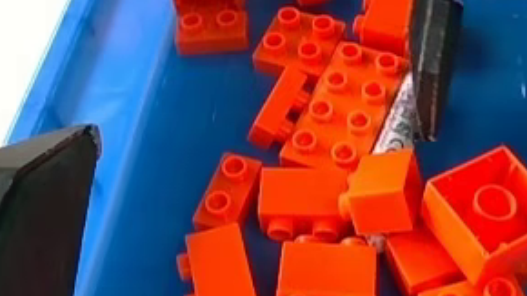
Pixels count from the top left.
Q1. Compute the real length of the orange brick at (231, 193). Report lengths in mm.
A1. 25

